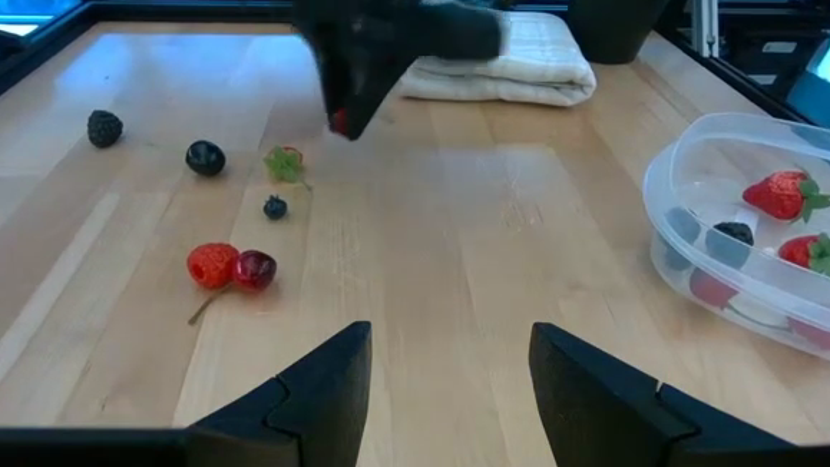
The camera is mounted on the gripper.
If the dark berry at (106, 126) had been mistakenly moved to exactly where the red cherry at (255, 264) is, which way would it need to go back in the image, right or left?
left
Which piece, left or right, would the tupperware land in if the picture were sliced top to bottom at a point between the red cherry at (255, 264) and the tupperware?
right
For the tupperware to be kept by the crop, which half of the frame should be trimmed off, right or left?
left
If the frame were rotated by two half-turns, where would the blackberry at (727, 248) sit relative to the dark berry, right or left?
right
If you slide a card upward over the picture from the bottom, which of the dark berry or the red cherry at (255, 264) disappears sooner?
the red cherry
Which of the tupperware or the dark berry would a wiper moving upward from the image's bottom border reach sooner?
the tupperware
